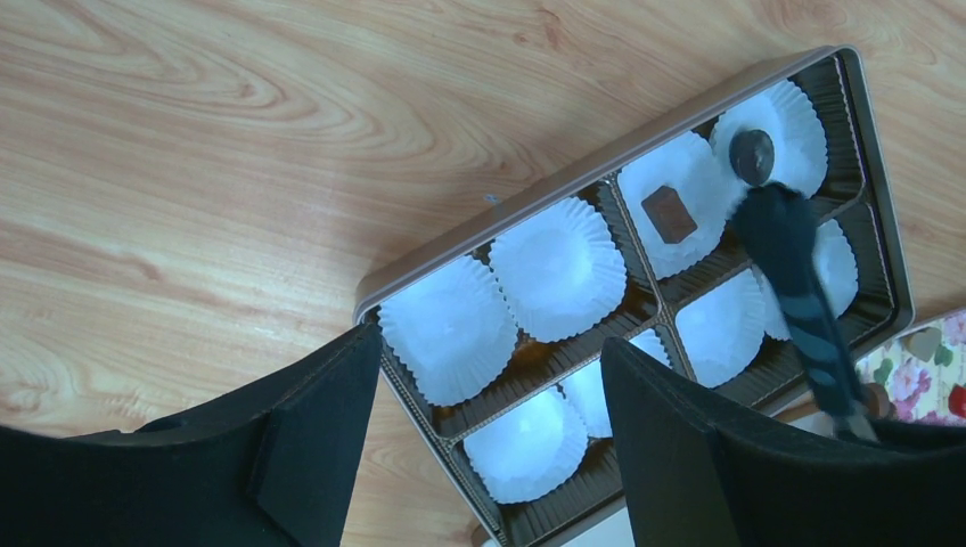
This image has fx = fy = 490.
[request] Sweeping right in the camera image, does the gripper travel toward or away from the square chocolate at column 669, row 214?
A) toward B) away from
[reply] A
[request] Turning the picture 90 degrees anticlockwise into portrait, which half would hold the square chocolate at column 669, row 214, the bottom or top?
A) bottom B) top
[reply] B
